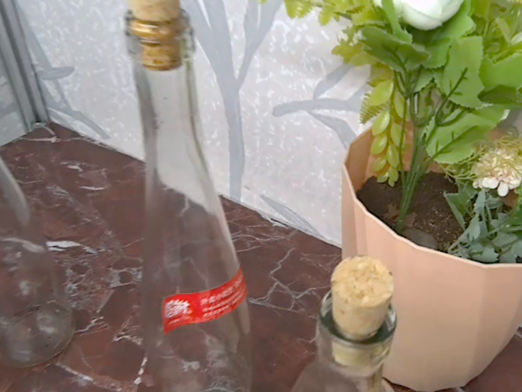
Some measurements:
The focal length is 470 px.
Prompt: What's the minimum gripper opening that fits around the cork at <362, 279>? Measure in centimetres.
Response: roughly 2 centimetres

